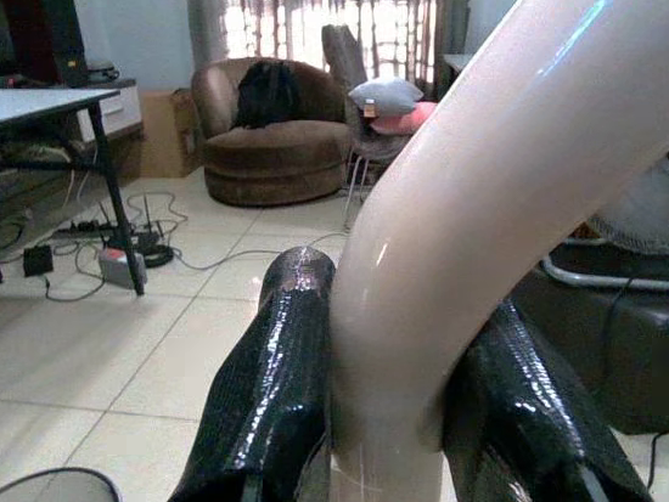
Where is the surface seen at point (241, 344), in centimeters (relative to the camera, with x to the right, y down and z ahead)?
(-1.5, 1.5, 7.8)

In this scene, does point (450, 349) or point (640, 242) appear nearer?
point (450, 349)

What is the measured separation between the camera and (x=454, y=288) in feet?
0.202

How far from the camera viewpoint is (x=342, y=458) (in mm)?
79

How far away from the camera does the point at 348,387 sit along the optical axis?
0.243 ft

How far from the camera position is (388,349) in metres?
0.067

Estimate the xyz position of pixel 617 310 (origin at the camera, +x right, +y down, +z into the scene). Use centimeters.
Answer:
(54.2, 11.4, 94.0)

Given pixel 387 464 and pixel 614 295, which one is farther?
pixel 614 295

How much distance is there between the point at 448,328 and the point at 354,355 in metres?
0.015

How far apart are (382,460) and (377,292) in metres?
0.029

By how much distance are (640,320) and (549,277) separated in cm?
18.4

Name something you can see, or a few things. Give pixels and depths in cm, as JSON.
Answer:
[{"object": "dustpan handle", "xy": [461, 241], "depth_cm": 6.0}]

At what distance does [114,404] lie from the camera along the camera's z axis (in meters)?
1.144

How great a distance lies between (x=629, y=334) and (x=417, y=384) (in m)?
1.035

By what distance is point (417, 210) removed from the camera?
63 mm

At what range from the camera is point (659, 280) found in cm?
96.5

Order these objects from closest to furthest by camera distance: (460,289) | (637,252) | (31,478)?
(460,289) < (31,478) < (637,252)

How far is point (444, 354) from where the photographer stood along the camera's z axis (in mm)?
66
